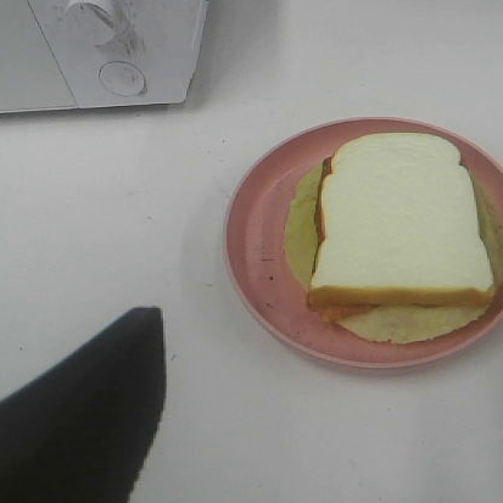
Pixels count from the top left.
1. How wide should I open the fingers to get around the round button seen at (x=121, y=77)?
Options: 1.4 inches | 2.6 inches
1.4 inches
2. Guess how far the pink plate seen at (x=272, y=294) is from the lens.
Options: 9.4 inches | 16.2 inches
16.2 inches
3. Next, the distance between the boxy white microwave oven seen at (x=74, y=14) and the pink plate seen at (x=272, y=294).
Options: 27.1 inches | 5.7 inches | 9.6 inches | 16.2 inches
9.6 inches
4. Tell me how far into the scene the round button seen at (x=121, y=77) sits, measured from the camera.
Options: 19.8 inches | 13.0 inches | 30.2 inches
19.8 inches
